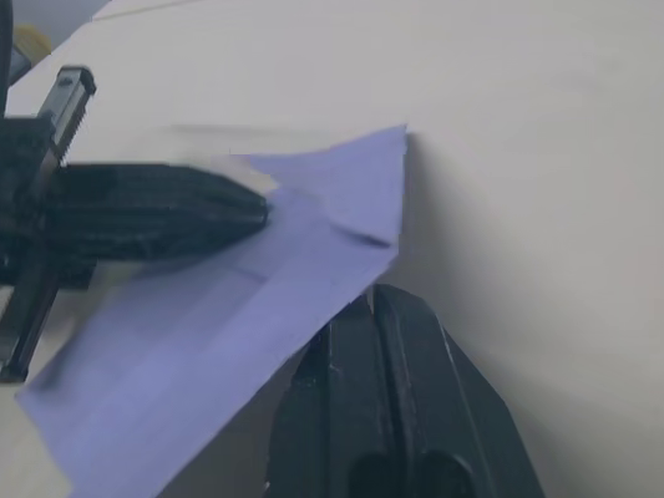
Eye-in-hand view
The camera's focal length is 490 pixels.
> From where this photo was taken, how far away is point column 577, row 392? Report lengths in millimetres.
Around 98 mm.
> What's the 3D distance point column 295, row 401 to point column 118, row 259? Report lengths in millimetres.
Around 120 mm.
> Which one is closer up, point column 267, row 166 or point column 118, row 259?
Point column 118, row 259.
